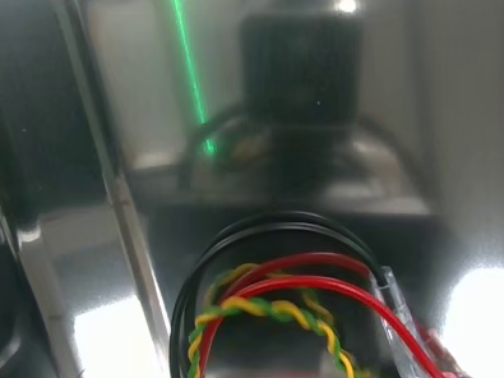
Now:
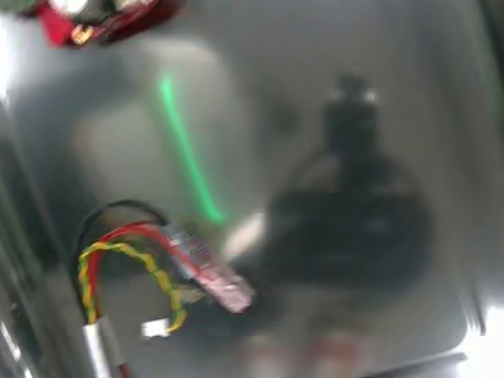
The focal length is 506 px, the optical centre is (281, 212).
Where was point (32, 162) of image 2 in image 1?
[112, 110]
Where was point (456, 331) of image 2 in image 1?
out of view
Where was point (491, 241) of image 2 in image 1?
out of view
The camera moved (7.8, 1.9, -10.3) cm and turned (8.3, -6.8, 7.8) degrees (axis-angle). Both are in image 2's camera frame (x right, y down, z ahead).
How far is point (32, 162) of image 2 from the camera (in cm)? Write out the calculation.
Match in image 1: (112, 110)
Lens distortion: small
Corrected for the turn = (112, 110) rotated by (-8.3, 6.8, -7.8) degrees = (172, 205)
Shift in x = 172 − 32 = 140 px
Pixels from centre = 172 − 281 = -109 px
Depth = (focal length × move right − pixels from centre × move ahead) ÷ shift = (506 × 7.8 − (-109) × (-10.3)) ÷ 140 = (3946.8 − 1122.7) ÷ 140 = 2824.1 ÷ 140 = 20.2 cm
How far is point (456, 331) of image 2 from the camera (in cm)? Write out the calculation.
Match in image 1: out of view, so can't triangulate
Estimated depth ≈ 19.1 cm
